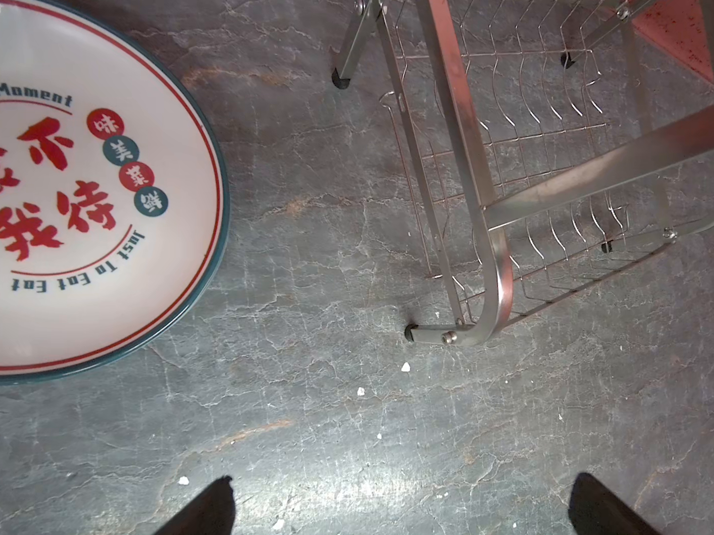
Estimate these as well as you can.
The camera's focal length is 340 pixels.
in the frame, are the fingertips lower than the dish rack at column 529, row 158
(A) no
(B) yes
B
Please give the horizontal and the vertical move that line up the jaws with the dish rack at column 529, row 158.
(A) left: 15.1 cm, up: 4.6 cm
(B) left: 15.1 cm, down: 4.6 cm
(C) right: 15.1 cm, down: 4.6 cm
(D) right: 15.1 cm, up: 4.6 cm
D
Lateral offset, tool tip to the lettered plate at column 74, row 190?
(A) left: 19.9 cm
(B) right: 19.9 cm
A
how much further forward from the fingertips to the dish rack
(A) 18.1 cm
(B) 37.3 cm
B
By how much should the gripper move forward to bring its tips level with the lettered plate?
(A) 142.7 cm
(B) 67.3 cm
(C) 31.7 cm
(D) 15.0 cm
D
